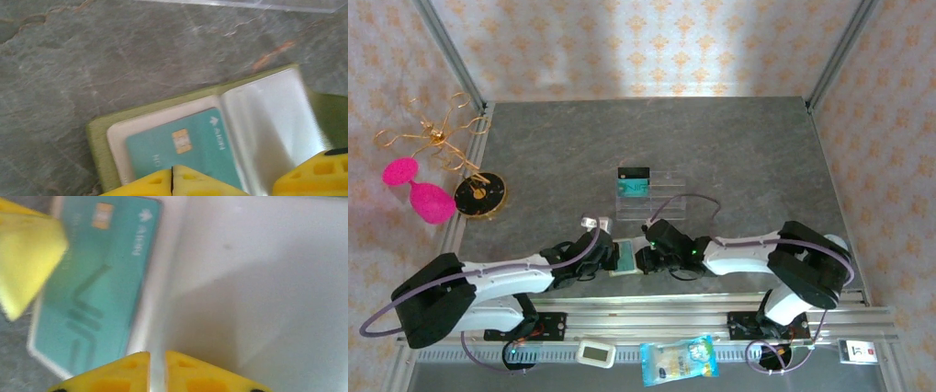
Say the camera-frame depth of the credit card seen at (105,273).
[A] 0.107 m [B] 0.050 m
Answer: [A]
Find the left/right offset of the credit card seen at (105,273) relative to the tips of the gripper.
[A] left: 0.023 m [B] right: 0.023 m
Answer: [A]
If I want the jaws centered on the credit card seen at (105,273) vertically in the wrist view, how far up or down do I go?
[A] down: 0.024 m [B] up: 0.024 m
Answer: [B]
